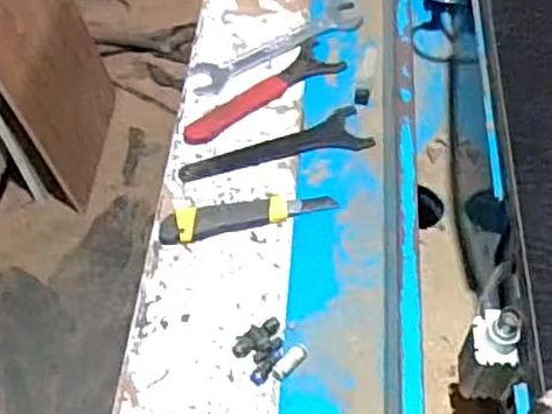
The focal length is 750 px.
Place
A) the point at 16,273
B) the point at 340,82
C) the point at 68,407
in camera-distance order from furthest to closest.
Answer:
1. the point at 16,273
2. the point at 68,407
3. the point at 340,82

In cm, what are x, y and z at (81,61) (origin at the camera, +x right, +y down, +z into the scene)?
(-44.2, -33.3, 177.6)

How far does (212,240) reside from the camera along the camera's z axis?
858 millimetres

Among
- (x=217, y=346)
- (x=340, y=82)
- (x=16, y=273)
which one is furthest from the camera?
(x=16, y=273)

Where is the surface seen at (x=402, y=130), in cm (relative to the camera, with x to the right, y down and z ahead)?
(13.4, -8.2, 79.4)

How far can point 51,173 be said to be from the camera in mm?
1680

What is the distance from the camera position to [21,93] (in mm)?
1516

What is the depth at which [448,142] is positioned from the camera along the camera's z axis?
1140mm

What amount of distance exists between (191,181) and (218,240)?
0.302 feet

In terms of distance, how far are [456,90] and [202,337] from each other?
0.609 metres

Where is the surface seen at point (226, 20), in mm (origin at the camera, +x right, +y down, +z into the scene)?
(-68, -264, 1078)

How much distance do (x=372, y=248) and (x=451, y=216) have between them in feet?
0.892

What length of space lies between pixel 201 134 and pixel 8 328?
0.867m

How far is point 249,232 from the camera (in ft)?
2.838

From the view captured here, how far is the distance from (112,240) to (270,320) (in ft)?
3.281

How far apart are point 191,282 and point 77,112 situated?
1.025 metres

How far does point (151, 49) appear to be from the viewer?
6.695 ft

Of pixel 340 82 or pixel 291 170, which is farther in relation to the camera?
pixel 340 82

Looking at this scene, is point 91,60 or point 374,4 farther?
point 91,60

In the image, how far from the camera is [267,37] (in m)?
1.056

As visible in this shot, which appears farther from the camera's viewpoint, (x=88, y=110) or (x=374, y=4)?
(x=88, y=110)

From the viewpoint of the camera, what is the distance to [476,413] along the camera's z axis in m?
0.776

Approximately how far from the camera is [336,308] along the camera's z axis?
0.804 meters
